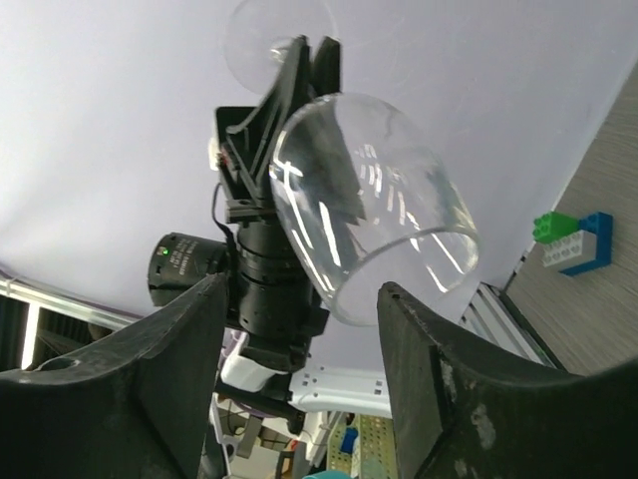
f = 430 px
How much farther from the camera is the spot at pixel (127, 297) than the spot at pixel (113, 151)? 0.112 meters
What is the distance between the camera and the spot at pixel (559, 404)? 0.045 meters
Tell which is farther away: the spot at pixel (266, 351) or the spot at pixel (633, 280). The spot at pixel (633, 280)
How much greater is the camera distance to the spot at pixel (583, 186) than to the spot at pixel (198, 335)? 0.481 meters
